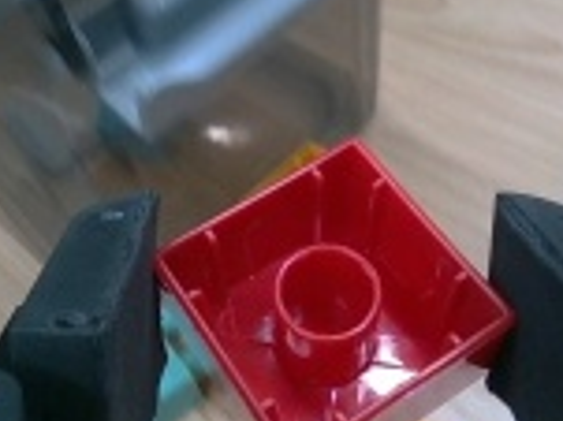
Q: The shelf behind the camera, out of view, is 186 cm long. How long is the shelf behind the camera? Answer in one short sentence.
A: The shelf behind the camera is 186 cm long.
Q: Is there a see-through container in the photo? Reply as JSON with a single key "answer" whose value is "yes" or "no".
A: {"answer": "yes"}
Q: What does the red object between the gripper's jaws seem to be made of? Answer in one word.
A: Plastic
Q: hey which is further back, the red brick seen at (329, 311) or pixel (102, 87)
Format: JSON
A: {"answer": "pixel (102, 87)"}
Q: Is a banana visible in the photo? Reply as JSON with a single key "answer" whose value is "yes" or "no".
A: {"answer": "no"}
